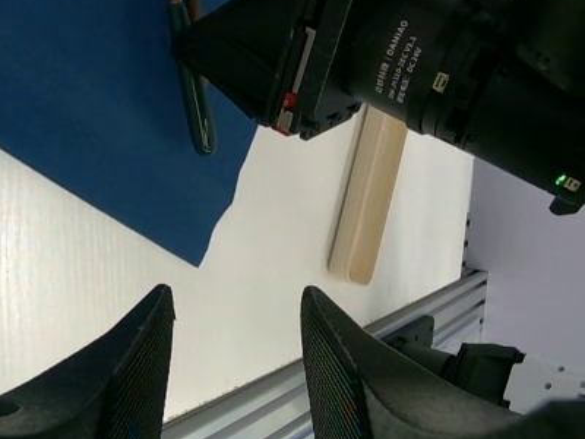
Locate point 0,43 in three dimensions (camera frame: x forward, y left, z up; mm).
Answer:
(243, 129, 78)

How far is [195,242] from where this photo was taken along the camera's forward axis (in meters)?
0.364

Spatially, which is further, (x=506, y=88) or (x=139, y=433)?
(x=506, y=88)

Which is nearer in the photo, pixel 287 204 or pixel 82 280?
pixel 82 280

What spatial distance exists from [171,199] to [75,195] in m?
0.067

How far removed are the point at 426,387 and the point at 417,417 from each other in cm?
1.7

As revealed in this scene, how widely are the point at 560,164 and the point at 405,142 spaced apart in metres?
0.390

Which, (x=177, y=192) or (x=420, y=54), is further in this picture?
(x=177, y=192)

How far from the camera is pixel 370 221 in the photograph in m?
0.520

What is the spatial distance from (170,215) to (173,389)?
11.7 cm

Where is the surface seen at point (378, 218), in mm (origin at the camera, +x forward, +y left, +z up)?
(528, -76, 1)

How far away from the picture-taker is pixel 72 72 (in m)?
0.275

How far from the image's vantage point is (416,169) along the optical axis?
0.625 metres

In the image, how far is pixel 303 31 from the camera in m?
0.242

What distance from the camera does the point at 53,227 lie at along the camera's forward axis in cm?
27.9

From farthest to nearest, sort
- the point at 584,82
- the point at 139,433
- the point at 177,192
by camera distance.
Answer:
the point at 177,192 > the point at 584,82 > the point at 139,433

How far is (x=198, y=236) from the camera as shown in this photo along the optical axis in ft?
1.201

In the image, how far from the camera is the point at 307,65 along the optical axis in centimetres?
24.3

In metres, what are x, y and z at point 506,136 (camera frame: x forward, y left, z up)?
(0.216, -0.078, 0.030)

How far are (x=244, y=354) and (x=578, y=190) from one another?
0.279m

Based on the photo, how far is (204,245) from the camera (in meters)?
0.371

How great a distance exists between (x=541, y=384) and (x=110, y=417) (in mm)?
538

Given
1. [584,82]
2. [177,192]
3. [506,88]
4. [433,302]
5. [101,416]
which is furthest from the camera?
[433,302]
